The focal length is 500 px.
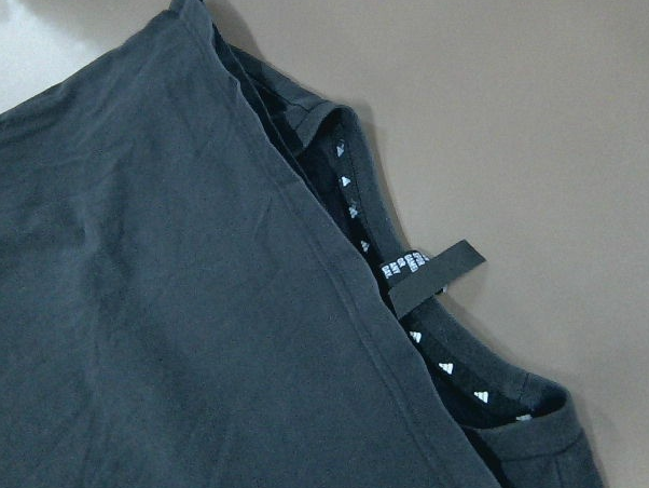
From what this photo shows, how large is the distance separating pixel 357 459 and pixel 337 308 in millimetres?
71

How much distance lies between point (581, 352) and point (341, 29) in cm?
23.8

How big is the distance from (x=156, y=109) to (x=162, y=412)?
0.199 meters

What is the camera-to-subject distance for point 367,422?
0.233 metres

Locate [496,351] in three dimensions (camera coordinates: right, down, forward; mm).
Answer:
(80, 50, 232)

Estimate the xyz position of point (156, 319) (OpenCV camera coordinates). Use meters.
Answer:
(-0.099, 0.044, 0.294)

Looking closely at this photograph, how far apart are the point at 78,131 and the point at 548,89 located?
1.019 ft

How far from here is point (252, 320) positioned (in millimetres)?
272

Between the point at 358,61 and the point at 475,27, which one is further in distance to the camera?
the point at 358,61

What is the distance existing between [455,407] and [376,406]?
0.036 m

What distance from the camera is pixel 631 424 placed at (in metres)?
0.204

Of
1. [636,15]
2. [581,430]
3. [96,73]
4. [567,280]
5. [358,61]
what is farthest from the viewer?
[96,73]

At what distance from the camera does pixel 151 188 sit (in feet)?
1.068

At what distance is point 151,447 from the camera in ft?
0.889

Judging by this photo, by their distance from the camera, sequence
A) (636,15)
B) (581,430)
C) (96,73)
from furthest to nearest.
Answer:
(96,73)
(636,15)
(581,430)

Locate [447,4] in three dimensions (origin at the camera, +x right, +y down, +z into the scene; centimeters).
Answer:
(7.4, -14.3, 29.7)

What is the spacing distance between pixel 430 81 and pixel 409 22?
0.153 feet

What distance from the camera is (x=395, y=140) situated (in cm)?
28.5

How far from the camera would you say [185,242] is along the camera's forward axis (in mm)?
305

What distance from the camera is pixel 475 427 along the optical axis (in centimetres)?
21.9

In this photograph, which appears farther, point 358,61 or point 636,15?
point 358,61

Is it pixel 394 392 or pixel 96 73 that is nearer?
pixel 394 392

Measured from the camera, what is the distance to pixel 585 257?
228 mm
